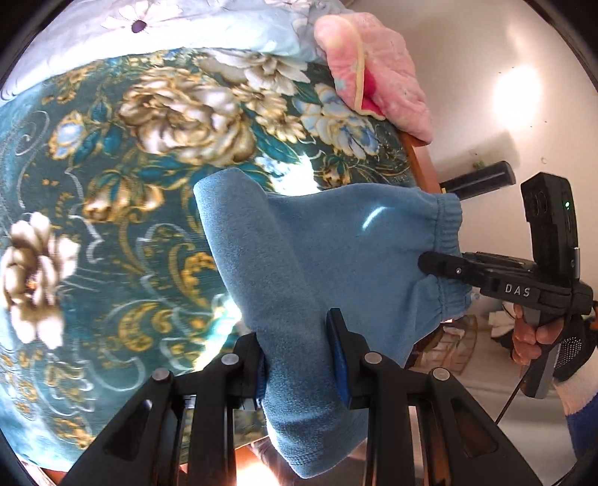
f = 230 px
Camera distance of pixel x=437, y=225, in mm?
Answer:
173
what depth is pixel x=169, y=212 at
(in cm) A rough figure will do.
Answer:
22
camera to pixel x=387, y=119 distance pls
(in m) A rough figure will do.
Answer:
0.45
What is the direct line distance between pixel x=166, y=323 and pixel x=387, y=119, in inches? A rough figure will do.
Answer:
23
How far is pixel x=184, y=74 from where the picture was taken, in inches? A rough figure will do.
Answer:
10
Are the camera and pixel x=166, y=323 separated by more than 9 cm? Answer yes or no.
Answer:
yes
